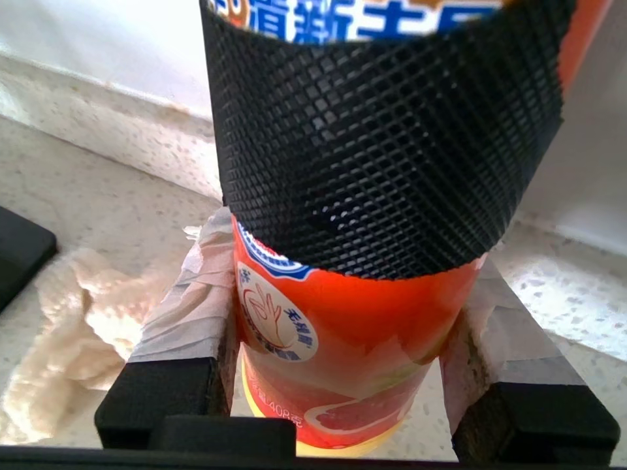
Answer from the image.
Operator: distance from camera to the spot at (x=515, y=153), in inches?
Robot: 2.5
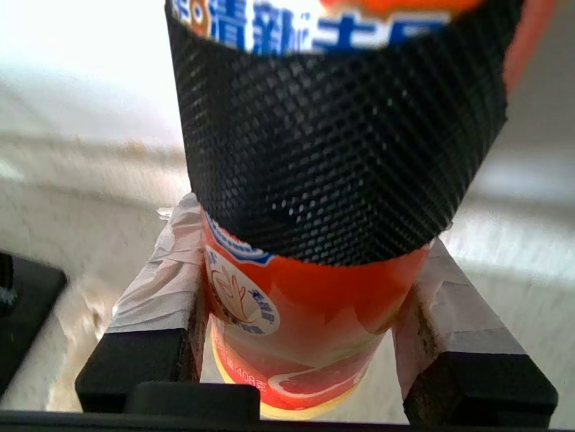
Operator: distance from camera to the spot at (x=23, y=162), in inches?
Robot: 10.2
